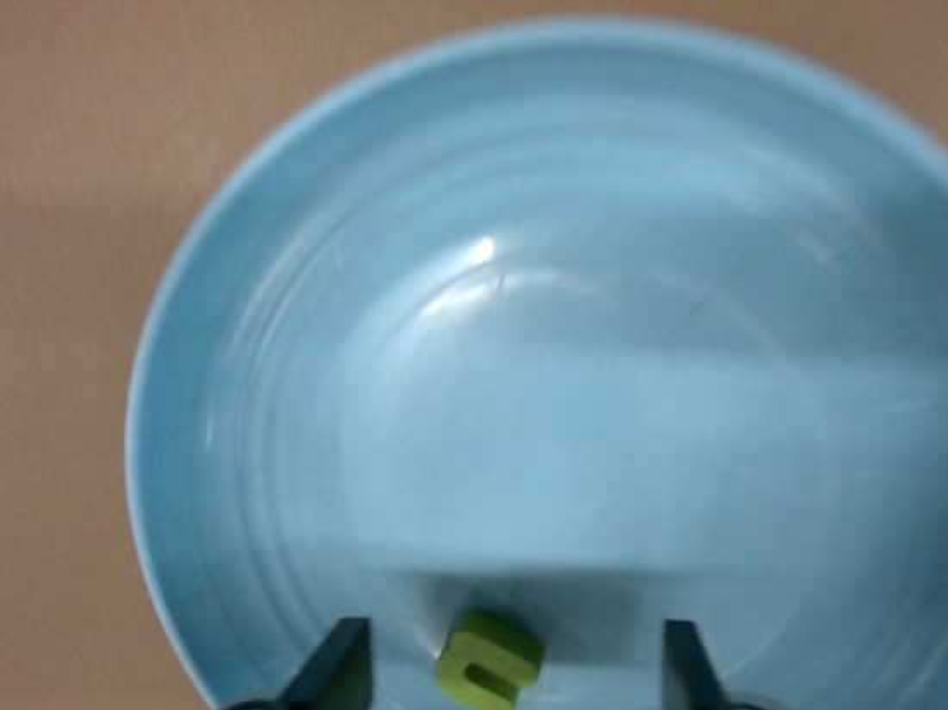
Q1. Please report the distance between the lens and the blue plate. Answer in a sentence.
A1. Along the camera's viewing axis, the blue plate is 0.144 metres out.

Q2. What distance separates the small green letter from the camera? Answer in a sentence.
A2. The image puts the small green letter at a depth of 0.167 metres.

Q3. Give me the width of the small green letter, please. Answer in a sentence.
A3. The physical width of the small green letter comes out to 0.024 metres.

